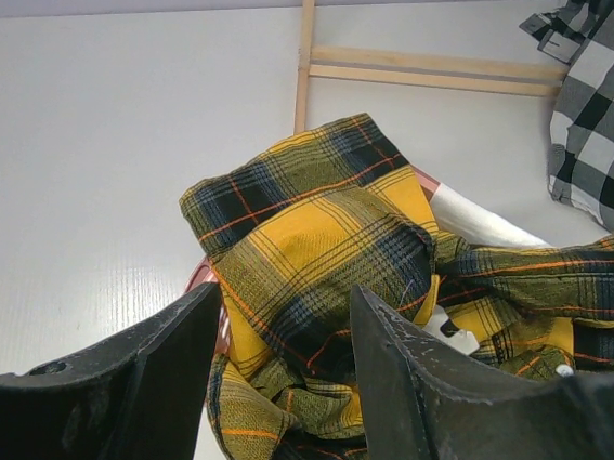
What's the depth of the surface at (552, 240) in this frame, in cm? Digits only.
47.4
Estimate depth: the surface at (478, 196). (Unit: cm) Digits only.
49.1
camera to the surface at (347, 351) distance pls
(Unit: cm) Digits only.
24.8
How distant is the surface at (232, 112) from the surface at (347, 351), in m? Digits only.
0.361
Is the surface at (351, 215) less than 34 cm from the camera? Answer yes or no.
yes
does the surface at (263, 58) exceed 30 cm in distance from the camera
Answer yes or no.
yes
